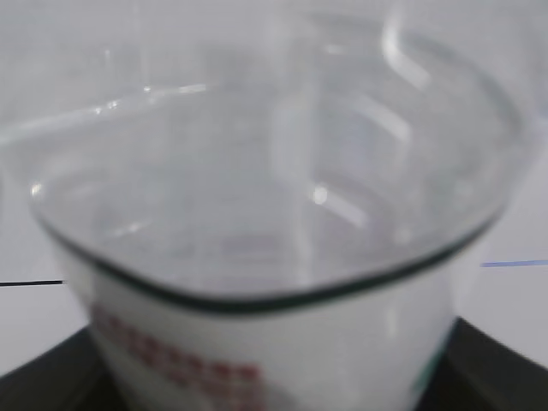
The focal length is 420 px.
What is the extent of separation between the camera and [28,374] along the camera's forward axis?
0.067m

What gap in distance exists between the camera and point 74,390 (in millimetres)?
63

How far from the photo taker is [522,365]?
0.231ft

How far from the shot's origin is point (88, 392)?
0.204ft

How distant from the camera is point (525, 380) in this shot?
0.065 metres

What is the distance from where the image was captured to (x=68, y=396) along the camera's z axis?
0.061 meters

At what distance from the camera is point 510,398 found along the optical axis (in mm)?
60

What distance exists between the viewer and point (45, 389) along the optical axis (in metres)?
0.063

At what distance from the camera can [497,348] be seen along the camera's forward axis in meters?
0.077
